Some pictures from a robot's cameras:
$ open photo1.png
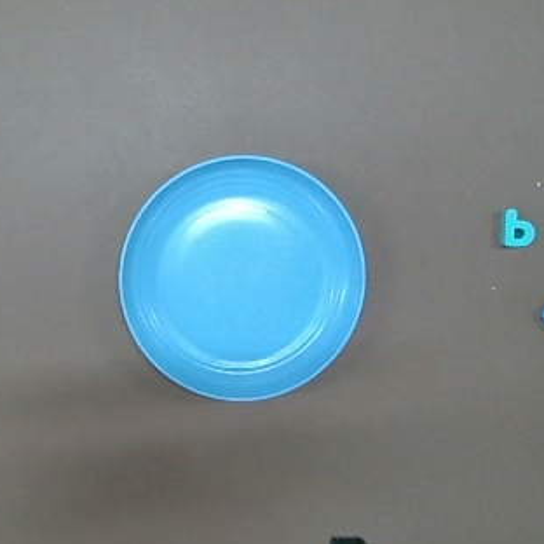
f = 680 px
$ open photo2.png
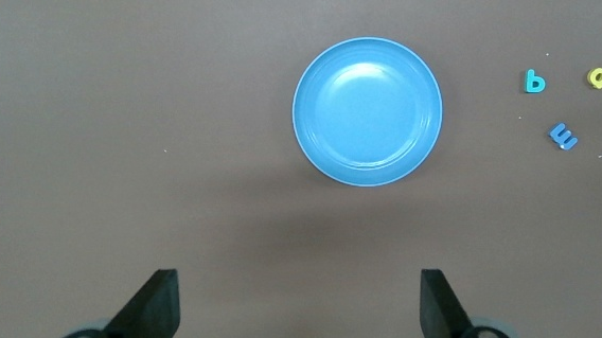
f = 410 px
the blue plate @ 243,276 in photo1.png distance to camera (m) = 0.557
